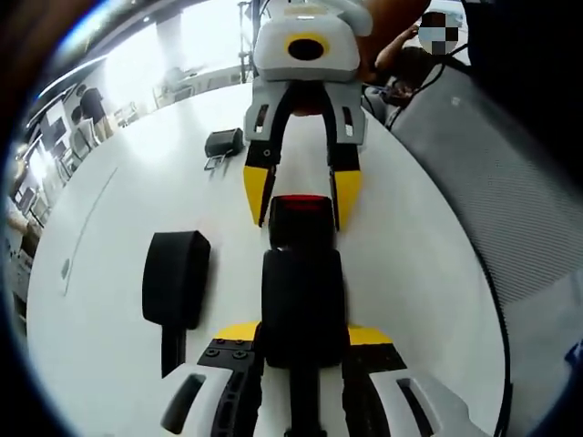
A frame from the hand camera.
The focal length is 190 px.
Operator: Could you estimate how far the spot at pixel [255, 149] is from the camera? Tell me briefly.
Robot: 13.9 cm, roughly.
Operator: Could you estimate how far the spot at pixel [428, 299] is from the camera? Tell me briefly.
Robot: 12.9 cm, roughly.
Operator: Could you estimate how far the spot at pixel [271, 118] is from the camera? Tell me briefly.
Robot: 13.4 cm, roughly.
Operator: Could you estimate how far the spot at pixel [207, 208] is from the camera? Tell me briefly.
Robot: 17.9 cm, roughly.
Operator: Could you estimate how far the spot at pixel [183, 210] is from the camera? Tell me briefly.
Robot: 17.8 cm, roughly.
Operator: Could you estimate how far the spot at pixel [292, 73] is from the camera? Tell me briefly.
Robot: 11.2 cm, roughly.
Operator: If I'm looking through this camera, how far away is the spot at pixel [426, 144]? Tell me briefly.
Robot: 23.1 cm.
